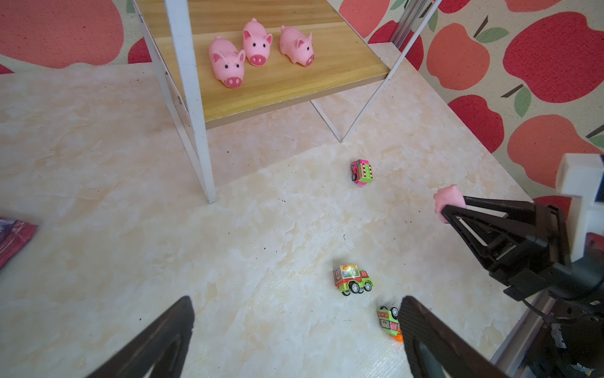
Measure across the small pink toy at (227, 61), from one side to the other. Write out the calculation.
True span ≈ 3.5 cm
Edges: (217, 78), (236, 48)
Span in the image = √((236 - 217)² + (78 - 48)²) = 36 px
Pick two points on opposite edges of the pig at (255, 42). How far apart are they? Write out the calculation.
True span ≈ 3.1 cm
Edges: (243, 42), (271, 42)
Span in the image = 271 - 243 = 28 px
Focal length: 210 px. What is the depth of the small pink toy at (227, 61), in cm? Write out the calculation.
Depth = focal length × true span / span in the image = 210 × 3.5 / 36 = 20.4 cm
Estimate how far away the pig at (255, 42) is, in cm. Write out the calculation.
Depth = focal length × true span / span in the image = 210 × 3.1 / 28 = 23.2 cm
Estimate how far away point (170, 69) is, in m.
0.215
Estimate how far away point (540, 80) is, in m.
0.502
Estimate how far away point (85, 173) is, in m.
0.305
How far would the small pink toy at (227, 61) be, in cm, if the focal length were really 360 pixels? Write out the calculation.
Depth = focal length × true span / span in the image = 360 × 3.5 / 36 = 35.0 cm
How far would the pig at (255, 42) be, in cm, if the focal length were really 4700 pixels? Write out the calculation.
Depth = focal length × true span / span in the image = 4700 × 3.1 / 28 = 520.4 cm
